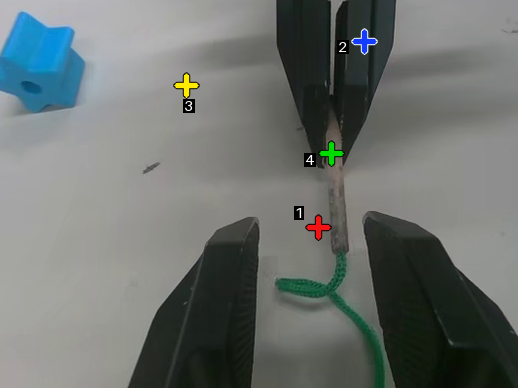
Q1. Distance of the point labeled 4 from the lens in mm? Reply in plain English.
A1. Along the camera's viewing axis, the point labeled 4 is 118 mm out.

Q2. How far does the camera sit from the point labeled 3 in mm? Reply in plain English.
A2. Looking through the camera, the point labeled 3 is about 168 mm away.

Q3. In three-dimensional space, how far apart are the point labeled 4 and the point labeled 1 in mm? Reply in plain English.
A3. The 3D distance between the point labeled 4 and the point labeled 1 comes to 24 mm.

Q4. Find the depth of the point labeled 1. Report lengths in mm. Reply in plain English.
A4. From where the picture was taken, the point labeled 1 is about 124 mm away.

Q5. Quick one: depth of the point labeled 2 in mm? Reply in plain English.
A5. The camera sees the point labeled 2 at a depth of 108 mm.

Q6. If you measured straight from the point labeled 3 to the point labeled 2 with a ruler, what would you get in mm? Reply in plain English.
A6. The actual distance between the point labeled 3 and the point labeled 2 is close to 85 mm.

